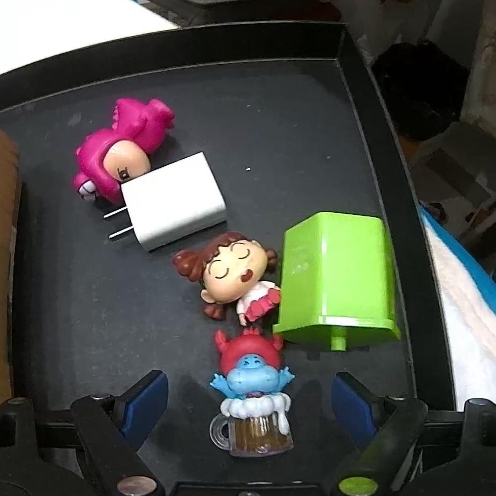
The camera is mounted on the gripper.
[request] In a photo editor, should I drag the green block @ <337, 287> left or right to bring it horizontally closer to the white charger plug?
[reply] Left.
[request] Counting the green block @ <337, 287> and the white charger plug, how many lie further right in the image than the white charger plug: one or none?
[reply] One.
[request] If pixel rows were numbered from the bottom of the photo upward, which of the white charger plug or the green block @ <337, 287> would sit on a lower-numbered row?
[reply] The green block.
